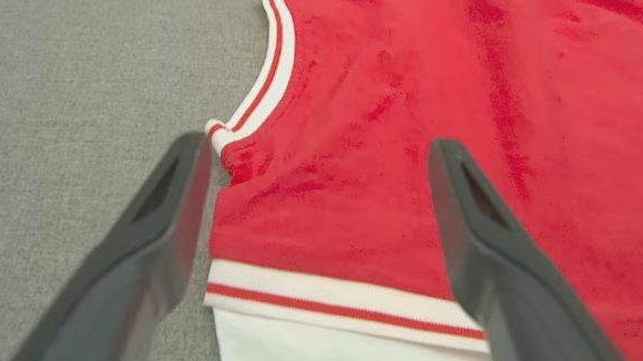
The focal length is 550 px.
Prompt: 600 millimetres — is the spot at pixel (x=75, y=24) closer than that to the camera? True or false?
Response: true

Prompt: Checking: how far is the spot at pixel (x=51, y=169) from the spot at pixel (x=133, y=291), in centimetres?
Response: Roughly 17.3 centimetres in a straight line.

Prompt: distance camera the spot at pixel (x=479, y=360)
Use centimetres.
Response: Approximately 19.1 centimetres.

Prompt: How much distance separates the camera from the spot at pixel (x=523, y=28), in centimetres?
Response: The spot at pixel (x=523, y=28) sits about 29.9 centimetres away.

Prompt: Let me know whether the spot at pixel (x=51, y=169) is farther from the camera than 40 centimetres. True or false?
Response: false

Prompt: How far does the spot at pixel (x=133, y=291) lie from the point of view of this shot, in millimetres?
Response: Looks like 75 millimetres.

